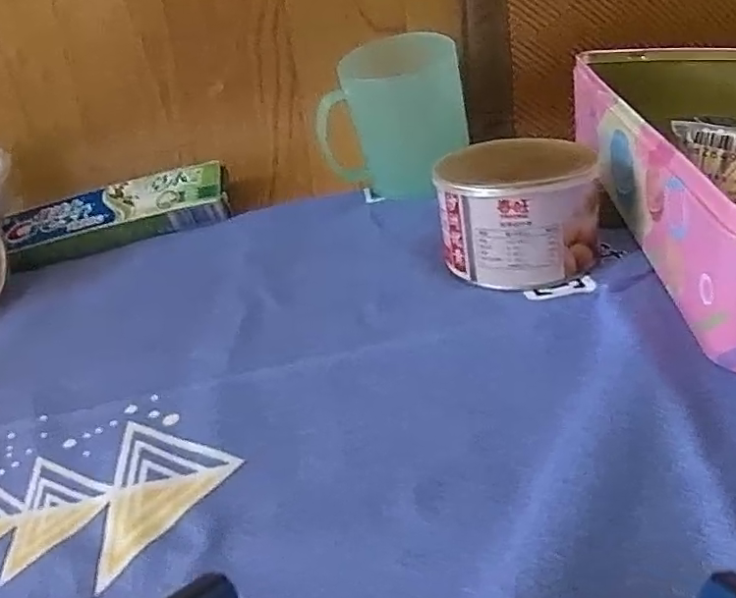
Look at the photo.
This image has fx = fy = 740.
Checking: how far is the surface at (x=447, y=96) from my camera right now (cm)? 47.2 cm.
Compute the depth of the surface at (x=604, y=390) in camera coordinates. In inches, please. 10.3 in.
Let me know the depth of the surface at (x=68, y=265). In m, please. 0.502 m.
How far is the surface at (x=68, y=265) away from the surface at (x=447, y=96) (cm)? 28.8 cm.
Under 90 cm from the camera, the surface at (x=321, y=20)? Yes.
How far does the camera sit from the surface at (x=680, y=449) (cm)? 23.0 cm.
